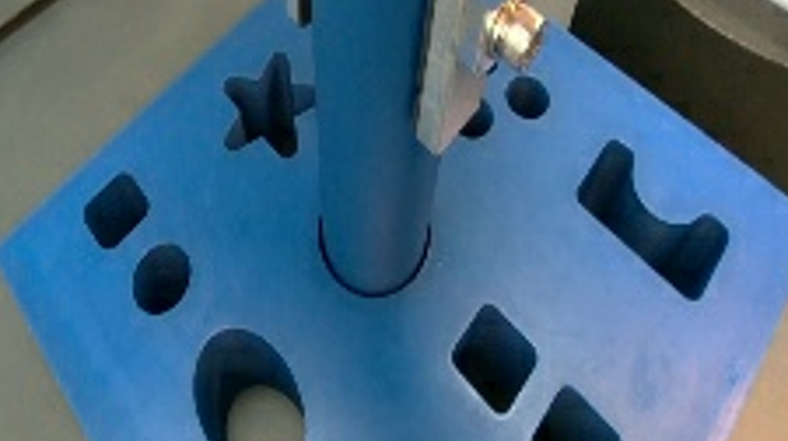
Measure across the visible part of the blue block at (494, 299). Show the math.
True size ≈ 27.7 cm
Edges: (19, 299), (782, 299)
Apparent size = 782 − 19 = 763 px
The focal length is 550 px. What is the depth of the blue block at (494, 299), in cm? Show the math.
Distance = focal length × true size / apparent size = 550 × 27.7 / 763 = 20.0 cm
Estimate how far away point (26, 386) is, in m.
0.240
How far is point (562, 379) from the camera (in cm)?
18.3
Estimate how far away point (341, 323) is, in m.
0.195
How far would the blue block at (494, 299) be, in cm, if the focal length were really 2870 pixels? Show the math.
Distance = focal length × true size / apparent size = 2870 × 27.7 / 763 = 104.2 cm
